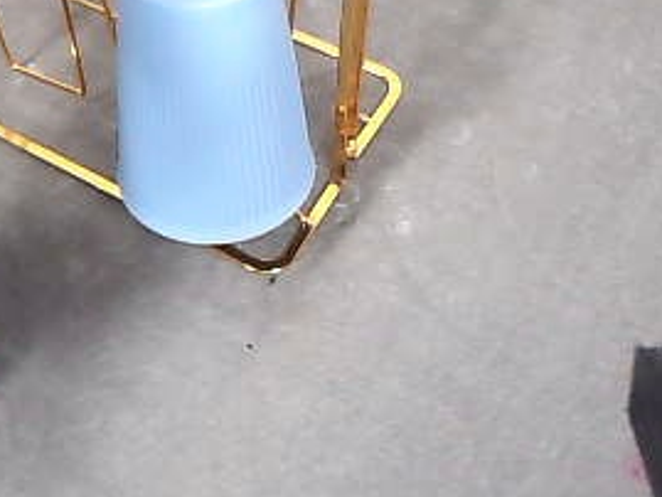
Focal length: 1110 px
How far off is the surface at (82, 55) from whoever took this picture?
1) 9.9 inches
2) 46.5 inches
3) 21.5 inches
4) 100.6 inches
3
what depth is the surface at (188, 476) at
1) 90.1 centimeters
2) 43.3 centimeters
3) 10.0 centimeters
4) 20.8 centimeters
2
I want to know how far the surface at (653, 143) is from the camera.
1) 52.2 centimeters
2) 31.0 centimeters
1
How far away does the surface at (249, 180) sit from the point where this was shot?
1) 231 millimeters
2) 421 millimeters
2
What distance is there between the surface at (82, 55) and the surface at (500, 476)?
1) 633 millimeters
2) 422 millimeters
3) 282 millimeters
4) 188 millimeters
3
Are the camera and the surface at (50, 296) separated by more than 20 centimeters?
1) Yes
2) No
1
